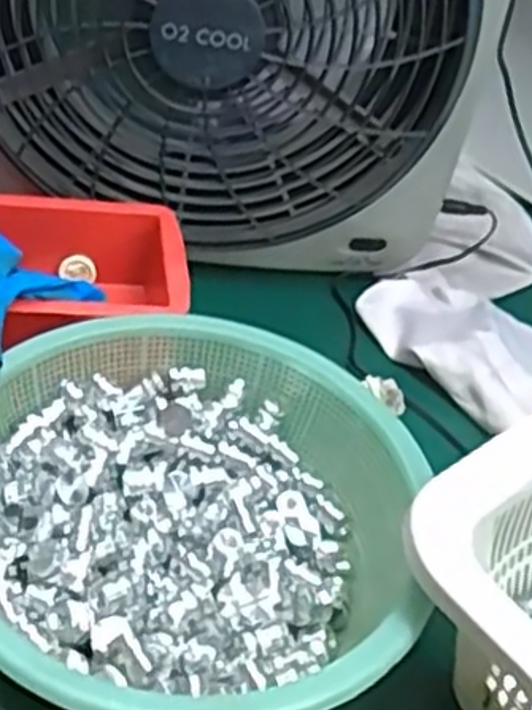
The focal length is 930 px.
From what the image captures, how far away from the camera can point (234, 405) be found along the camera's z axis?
0.424 meters

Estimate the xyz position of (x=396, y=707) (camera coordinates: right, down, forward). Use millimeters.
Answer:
(47, 130, 371)

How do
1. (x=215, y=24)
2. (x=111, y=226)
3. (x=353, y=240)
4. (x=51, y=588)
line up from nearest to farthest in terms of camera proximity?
(x=51, y=588), (x=215, y=24), (x=111, y=226), (x=353, y=240)

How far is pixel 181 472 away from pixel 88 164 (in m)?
0.208

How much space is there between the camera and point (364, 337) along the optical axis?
53.2 centimetres

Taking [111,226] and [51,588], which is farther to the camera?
[111,226]

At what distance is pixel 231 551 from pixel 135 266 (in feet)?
0.670

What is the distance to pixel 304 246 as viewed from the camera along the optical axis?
0.554 meters

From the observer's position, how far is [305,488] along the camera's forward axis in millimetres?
410

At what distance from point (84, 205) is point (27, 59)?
90 millimetres

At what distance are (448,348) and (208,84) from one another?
188mm

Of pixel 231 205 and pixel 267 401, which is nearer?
pixel 267 401

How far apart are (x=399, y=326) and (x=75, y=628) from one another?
0.904ft

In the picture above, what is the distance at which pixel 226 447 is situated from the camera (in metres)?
0.414

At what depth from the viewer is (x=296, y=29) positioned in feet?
1.497

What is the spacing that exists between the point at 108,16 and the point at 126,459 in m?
0.220

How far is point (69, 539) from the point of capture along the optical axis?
355 mm

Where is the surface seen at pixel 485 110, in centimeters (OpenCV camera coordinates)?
(16.2, -18.1, 68.8)

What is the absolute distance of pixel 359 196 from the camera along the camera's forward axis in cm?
53.5

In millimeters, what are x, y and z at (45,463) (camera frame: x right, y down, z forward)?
(-89, 43, 374)

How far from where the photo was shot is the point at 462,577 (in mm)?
311

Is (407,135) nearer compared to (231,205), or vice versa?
(407,135)

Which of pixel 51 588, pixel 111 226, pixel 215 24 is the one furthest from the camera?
pixel 111 226
